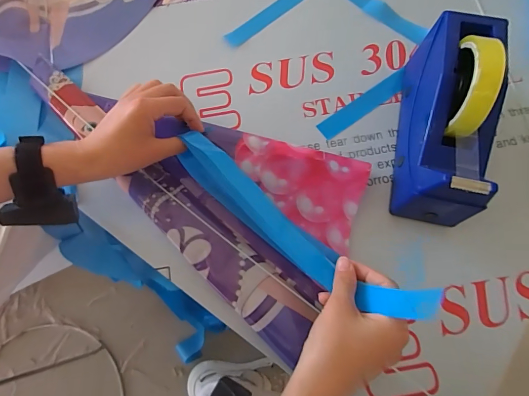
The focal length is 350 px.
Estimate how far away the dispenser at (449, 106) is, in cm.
36.1
